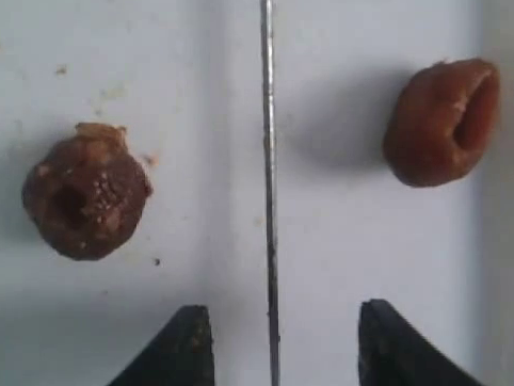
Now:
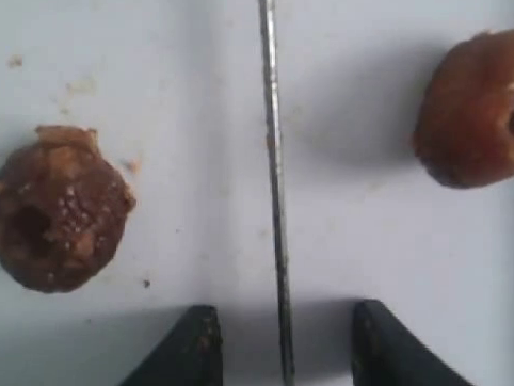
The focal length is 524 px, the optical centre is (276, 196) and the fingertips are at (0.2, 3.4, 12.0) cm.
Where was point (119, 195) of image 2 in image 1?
[141, 183]
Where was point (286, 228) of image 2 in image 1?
[276, 215]
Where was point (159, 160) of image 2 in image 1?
[174, 156]
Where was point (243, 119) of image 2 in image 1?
[244, 125]
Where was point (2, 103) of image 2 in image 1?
[48, 104]
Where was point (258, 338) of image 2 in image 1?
[251, 312]
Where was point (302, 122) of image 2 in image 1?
[292, 128]
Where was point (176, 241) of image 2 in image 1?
[184, 226]
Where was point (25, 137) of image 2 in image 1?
[64, 132]
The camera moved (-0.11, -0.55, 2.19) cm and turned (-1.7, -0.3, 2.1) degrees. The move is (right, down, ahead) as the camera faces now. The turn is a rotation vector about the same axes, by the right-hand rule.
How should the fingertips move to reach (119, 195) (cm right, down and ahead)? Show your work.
Same point in image 1: (141, 183)
Lens distortion: small
With the camera's turn undone = (141, 183) rotated by (1.7, 0.3, -2.1) degrees = (143, 172)
Parallax in x = 143 - 119 = 24 px
Pixels from centre = 143 - 276 = -133 px
Depth = (focal length * move right - pixels from centre * move ahead) / parallax = (524 * (-0.11) - (-133) * 2.19) / 24 = (-57.64 - (-291.27)) / 24 = 233.63 / 24 = 9.7 cm
Right of the camera = (x - centre x) * depth / focal length = (119 - 276) * 9.7 / 524 = -2.9 cm
Down from the camera = (y - centre y) * depth / focal length = (195 - 196) * 9.7 / 524 = 0.0 cm
From the fingertips = (right, down, depth) - fingertips = (-2.9, 0.0, 9.7) - (0.2, 3.4, 12.0) = (-3.1, -3.4, -2.3) cm
Is that point where the fingertips would close? no
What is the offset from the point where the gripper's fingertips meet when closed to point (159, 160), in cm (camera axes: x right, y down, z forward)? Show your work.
Same point in image 1: (174, 156)
Lens distortion: small
With the camera's turn undone = (174, 156) rotated by (1.7, 0.3, -2.1) degrees = (175, 144)
Parallax in x = 175 - 159 = 16 px
Pixels from centre = 175 - 276 = -101 px
Depth = (focal length * move right - pixels from centre * move ahead) / parallax = (524 * (-0.11) - (-101) * 2.19) / 16 = (-57.64 - (-221.19)) / 16 = 163.55 / 16 = 10.2 cm
Right of the camera = (x - centre x) * depth / focal length = (159 - 276) * 10.2 / 524 = -2.3 cm
Down from the camera = (y - centre y) * depth / focal length = (160 - 196) * 10.2 / 524 = -0.7 cm
From the fingertips = (right, down, depth) - fingertips = (-2.3, -0.7, 10.2) - (0.2, 3.4, 12.0) = (-2.5, -4.1, -1.8) cm
Is that point where the fingertips would close? no
